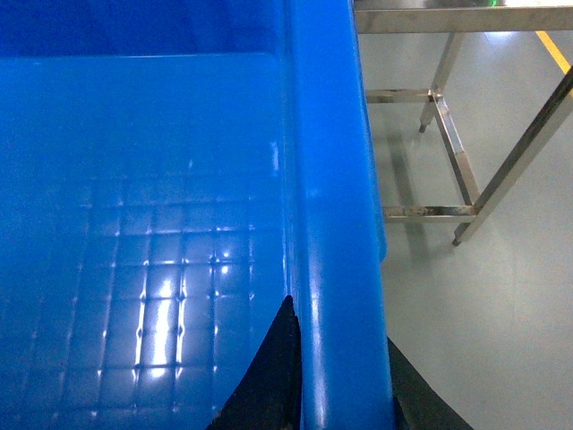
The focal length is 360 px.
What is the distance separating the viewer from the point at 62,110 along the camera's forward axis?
257mm

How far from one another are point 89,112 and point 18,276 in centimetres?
12.1

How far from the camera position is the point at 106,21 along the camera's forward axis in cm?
27.1

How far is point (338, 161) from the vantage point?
7.6 cm

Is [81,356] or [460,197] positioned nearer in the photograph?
[81,356]

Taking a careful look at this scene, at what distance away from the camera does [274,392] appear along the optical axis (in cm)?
6.2

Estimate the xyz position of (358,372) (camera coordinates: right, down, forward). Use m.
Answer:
(0.012, 0.028, 0.066)

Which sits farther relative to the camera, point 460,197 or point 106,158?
point 460,197

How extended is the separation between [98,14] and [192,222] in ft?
0.578

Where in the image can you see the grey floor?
(483,313)

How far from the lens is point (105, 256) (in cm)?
23.0

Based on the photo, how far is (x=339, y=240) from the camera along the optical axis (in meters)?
0.073

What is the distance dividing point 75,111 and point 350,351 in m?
0.270

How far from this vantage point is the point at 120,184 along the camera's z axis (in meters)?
0.244

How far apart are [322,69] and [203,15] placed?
229mm

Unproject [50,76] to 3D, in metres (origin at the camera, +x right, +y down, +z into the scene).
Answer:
(-0.188, -0.114, 0.278)

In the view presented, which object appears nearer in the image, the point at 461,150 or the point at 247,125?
the point at 247,125

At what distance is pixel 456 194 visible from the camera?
1.344 metres
